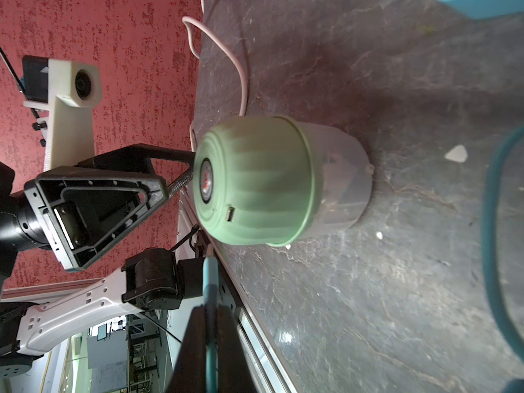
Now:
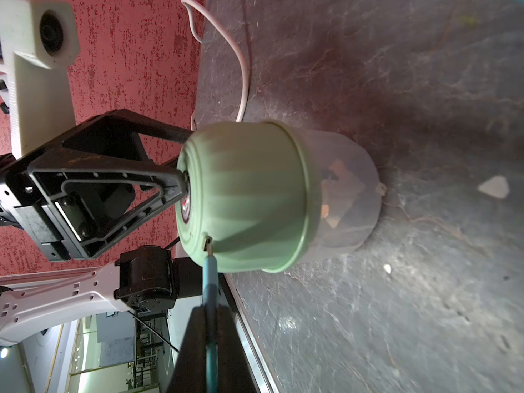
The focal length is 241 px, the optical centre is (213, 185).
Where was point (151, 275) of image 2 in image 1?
[156, 275]
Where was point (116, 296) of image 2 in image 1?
[123, 300]
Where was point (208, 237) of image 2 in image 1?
[231, 208]
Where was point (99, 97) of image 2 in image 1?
[101, 110]
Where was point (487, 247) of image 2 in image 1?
[455, 202]
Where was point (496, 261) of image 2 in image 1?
[462, 212]
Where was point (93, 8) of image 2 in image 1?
[98, 27]
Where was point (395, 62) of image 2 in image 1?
[375, 64]
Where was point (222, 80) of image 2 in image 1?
[220, 90]
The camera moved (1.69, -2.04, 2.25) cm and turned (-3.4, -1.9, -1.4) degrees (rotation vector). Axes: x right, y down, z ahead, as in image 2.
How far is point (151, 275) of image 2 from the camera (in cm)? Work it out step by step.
In image 1: (156, 275)
Lens distortion: small, but non-square pixels can throw off triangulation
Depth ≈ 36.3 cm
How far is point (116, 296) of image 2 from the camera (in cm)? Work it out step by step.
In image 1: (123, 300)
Lens distortion: small, but non-square pixels can throw off triangulation
Depth ≈ 35.1 cm
